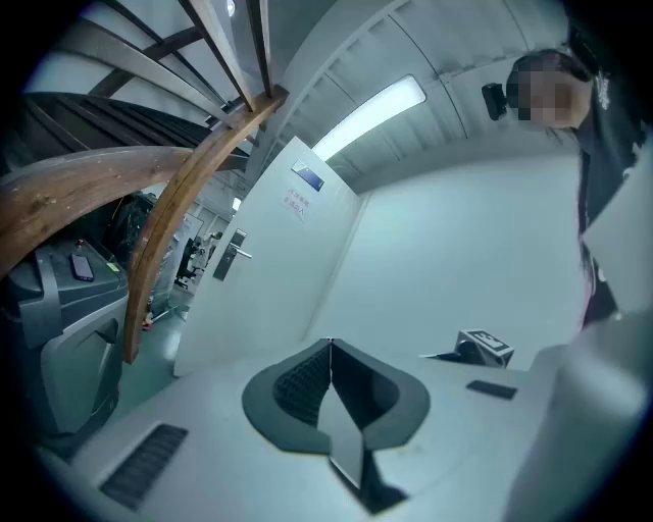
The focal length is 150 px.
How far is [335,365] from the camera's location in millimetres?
96

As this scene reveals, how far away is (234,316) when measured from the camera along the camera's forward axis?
0.949m

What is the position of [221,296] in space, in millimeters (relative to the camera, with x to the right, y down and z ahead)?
(-712, 230, 901)

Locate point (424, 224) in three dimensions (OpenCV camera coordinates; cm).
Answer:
(64.0, -24.7, 91.3)

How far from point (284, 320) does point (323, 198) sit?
42.42 inches

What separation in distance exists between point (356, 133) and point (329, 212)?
731 millimetres

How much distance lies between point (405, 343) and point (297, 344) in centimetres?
91.4

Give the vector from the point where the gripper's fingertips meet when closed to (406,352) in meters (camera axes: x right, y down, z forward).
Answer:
(0.389, 0.408, 0.561)

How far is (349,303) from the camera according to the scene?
1098 mm

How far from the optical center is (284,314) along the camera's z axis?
116.2cm

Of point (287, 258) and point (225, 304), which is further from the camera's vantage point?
point (287, 258)

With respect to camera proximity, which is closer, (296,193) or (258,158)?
(296,193)

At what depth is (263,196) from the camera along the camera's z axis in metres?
1.003

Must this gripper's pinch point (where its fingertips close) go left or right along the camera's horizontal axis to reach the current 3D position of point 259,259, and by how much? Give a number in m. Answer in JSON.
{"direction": "left", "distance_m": 0.491}

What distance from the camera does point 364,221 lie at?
138.6 centimetres

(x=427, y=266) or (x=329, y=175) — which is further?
(x=329, y=175)

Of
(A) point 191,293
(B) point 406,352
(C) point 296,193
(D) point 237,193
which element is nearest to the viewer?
(B) point 406,352

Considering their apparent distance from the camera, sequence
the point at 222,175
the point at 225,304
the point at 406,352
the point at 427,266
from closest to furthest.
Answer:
the point at 406,352, the point at 427,266, the point at 225,304, the point at 222,175

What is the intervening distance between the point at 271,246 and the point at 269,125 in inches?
58.31

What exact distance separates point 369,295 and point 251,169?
2767 millimetres

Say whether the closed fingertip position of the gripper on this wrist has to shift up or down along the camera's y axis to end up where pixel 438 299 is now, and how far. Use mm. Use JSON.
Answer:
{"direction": "down", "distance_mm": 137}

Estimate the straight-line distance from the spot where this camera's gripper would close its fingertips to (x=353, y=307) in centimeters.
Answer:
99.4

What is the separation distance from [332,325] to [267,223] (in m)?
0.886

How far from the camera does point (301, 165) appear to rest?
44.63 inches

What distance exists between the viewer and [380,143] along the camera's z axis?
1364 millimetres

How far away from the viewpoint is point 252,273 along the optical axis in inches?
39.73

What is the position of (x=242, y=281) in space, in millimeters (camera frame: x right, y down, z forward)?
(-591, 138, 974)
